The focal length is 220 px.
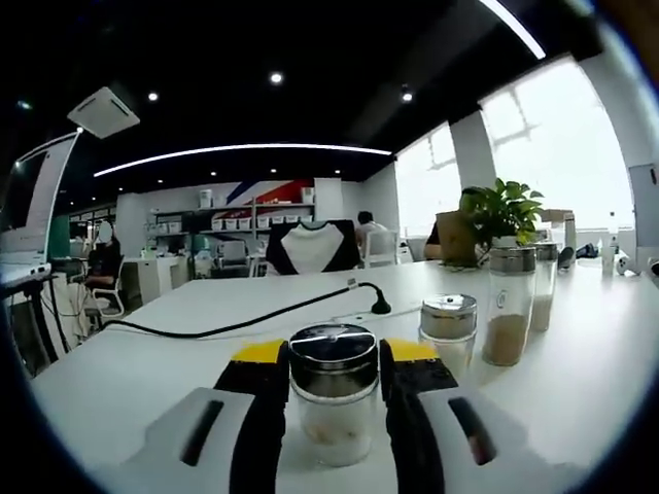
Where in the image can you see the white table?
[154,360]

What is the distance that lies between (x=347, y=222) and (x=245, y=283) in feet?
1.962

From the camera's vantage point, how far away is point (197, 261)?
3093 millimetres

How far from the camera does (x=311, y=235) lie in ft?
3.630

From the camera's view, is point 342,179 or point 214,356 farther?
point 342,179

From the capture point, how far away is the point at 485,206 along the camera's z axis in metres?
0.700

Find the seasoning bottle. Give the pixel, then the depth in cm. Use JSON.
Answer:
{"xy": [332, 393], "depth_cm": 7.9}

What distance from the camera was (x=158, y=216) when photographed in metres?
3.800

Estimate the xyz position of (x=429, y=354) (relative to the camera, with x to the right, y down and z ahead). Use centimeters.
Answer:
(4.1, 4.8, 8.1)

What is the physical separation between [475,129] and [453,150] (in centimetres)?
55.1

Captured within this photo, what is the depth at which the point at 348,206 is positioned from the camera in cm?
531.6

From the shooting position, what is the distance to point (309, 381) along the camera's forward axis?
0.081 meters

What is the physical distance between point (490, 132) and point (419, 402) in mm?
3068

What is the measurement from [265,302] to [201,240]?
3316mm

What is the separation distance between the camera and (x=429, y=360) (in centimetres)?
7.5

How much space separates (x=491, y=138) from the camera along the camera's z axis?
1.936 m

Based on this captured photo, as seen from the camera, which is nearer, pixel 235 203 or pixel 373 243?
pixel 373 243

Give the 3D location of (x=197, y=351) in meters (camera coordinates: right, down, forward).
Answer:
(-0.186, 0.141, 0.219)

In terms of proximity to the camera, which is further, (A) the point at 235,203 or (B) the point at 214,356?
(A) the point at 235,203
